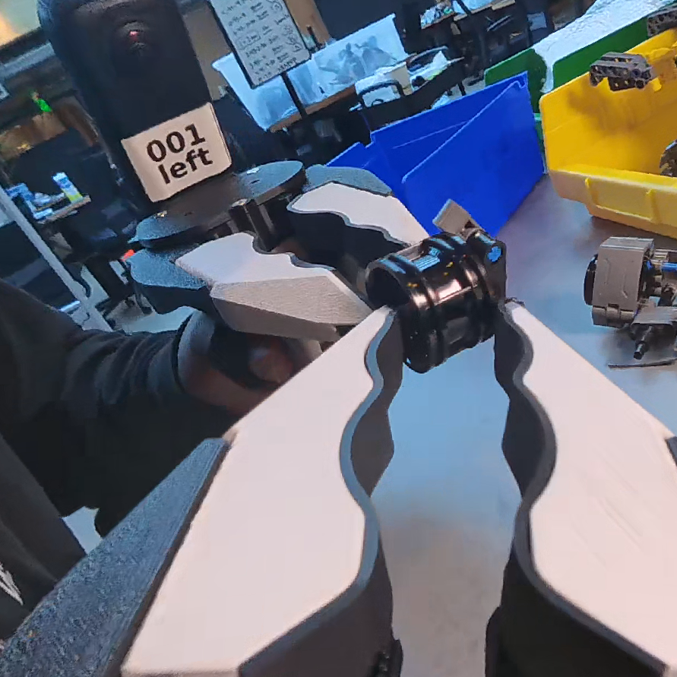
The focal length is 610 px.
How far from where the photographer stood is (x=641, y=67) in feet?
1.32

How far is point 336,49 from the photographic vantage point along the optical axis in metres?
2.88

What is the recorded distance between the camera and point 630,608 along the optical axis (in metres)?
0.06

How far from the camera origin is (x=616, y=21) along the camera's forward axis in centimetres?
66.4

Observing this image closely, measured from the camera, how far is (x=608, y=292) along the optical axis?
1.037 feet

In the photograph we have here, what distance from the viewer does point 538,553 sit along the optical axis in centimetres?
7.1

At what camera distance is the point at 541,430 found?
3.61 inches

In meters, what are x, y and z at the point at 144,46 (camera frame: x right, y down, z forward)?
(-0.066, -0.105, 0.246)

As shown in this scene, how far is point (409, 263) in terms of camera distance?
5.64 inches

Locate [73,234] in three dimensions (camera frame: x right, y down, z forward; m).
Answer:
(-1.678, -0.673, 4.540)

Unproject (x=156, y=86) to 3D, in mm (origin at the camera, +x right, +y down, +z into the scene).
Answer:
(-64, -94, 255)

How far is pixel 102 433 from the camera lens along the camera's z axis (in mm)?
416
